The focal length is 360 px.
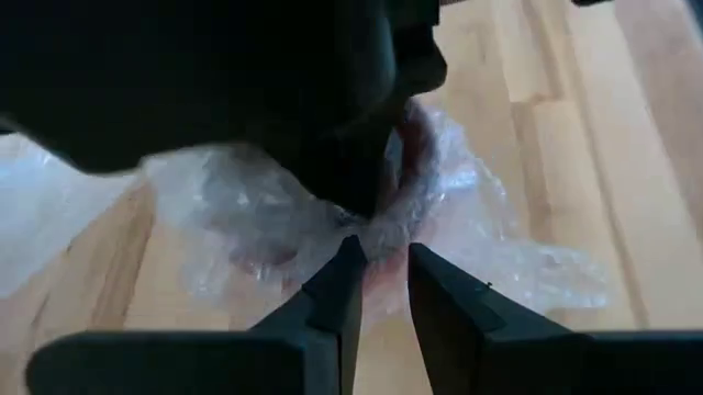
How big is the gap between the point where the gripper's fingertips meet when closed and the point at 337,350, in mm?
61

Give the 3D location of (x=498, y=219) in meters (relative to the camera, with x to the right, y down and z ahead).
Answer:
(0.087, 0.011, 0.214)

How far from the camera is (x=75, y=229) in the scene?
24.5 centimetres

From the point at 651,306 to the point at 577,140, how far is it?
0.346ft

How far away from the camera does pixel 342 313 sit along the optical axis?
6.5cm

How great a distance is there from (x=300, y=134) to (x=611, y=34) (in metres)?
0.302

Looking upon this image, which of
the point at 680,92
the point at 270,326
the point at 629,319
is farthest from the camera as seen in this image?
the point at 680,92

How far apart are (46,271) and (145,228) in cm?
7.0

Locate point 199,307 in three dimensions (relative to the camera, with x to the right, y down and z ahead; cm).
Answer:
(-9.5, 6.5, 21.6)

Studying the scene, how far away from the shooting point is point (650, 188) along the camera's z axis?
213 millimetres

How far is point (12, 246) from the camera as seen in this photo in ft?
0.803

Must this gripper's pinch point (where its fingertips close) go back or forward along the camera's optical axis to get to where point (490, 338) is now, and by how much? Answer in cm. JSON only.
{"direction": "back", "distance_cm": 5.4}

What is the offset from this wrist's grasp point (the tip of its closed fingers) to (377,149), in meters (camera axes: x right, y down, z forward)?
(-0.002, -0.038, 0.022)

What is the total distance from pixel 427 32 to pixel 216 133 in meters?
0.077

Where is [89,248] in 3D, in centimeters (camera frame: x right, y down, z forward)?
(-18.0, 3.2, 24.0)

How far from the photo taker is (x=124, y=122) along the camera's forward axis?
0.057 meters

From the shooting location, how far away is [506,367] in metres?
0.049

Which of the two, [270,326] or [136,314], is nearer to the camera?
[270,326]

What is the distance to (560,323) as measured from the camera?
0.191m

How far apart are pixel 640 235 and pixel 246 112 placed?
0.238 m

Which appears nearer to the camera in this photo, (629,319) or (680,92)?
(629,319)

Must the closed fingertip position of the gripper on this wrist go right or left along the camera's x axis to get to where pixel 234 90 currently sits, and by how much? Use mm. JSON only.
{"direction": "left", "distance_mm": 28}

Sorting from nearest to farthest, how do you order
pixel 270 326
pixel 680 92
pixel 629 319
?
pixel 270 326 → pixel 629 319 → pixel 680 92

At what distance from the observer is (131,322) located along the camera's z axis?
21.7cm

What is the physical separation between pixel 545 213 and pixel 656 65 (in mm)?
141

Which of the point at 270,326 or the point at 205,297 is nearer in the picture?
the point at 270,326

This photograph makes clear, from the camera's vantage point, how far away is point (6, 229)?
0.820 ft
